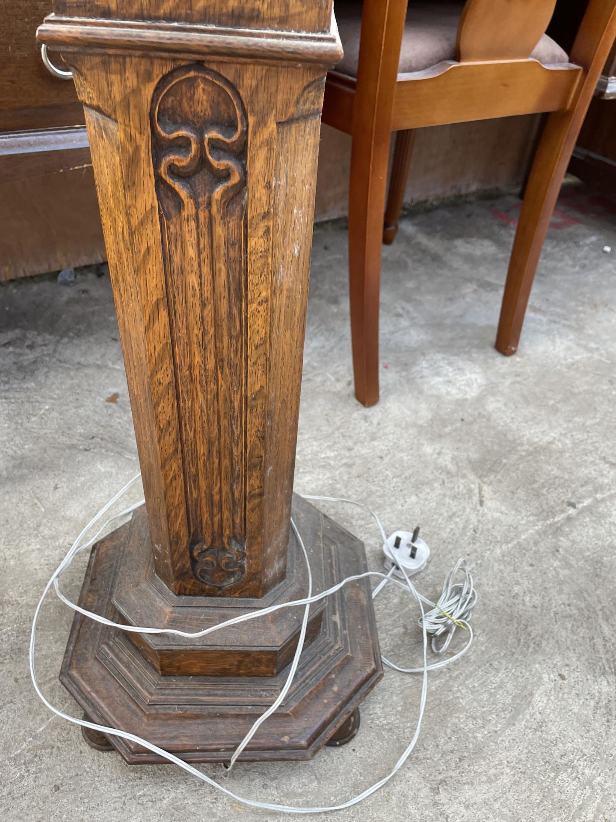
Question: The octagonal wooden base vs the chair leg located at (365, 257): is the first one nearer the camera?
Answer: yes

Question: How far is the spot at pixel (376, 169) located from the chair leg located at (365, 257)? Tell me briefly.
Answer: Best guess: 0.111 m.

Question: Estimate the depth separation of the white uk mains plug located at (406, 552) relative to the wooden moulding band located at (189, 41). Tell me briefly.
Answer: Approximately 0.433 m.

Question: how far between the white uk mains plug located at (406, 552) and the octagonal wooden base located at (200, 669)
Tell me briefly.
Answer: Around 0.285 m, point to point.

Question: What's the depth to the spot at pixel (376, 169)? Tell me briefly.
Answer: Somewhere near 1.006 m.

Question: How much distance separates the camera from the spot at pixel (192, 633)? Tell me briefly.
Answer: 0.770 m from the camera.

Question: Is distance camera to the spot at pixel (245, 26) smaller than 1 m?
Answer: yes

